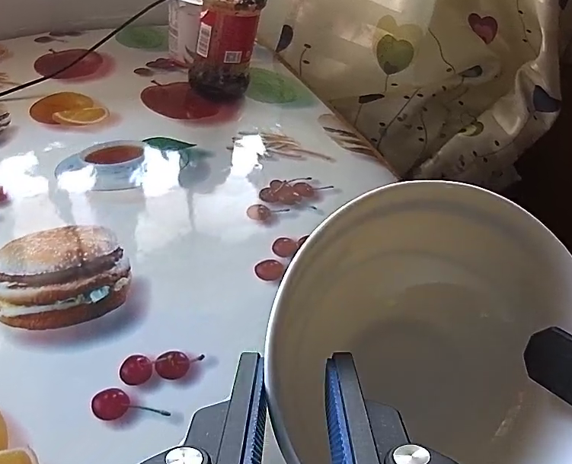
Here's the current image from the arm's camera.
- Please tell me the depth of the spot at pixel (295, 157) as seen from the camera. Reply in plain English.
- The camera sees the spot at pixel (295, 157) at a depth of 42.4 centimetres.
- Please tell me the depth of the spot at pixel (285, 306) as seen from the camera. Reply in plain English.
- The camera sees the spot at pixel (285, 306) at a depth of 12.2 centimetres.
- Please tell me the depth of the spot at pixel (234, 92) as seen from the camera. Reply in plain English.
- The camera sees the spot at pixel (234, 92) at a depth of 47.6 centimetres.
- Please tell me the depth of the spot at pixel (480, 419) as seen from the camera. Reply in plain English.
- The camera sees the spot at pixel (480, 419) at a depth of 15.0 centimetres.
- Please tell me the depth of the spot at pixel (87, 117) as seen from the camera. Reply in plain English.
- The camera sees the spot at pixel (87, 117) at a depth of 40.5 centimetres.
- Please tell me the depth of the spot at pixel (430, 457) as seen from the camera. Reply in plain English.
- The camera sees the spot at pixel (430, 457) at a depth of 7.6 centimetres.
